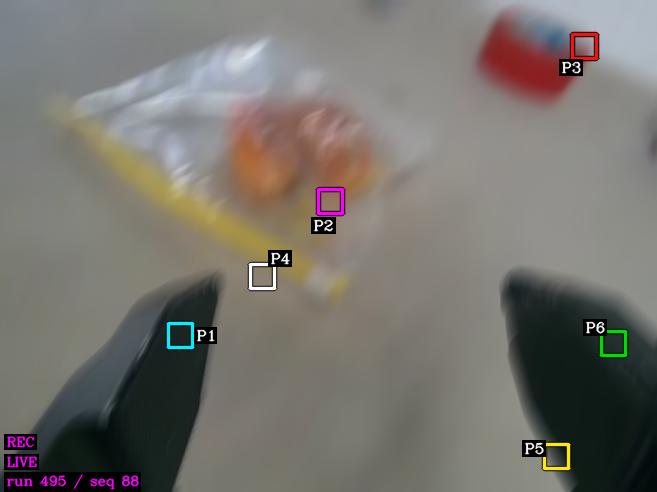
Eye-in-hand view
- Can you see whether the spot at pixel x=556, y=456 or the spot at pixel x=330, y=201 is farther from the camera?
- The spot at pixel x=330, y=201
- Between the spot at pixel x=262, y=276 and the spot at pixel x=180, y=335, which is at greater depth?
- The spot at pixel x=262, y=276
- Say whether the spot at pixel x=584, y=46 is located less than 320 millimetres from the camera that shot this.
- No
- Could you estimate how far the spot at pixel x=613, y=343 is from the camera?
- 63 millimetres
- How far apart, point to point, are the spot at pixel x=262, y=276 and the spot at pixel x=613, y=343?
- 155 millimetres
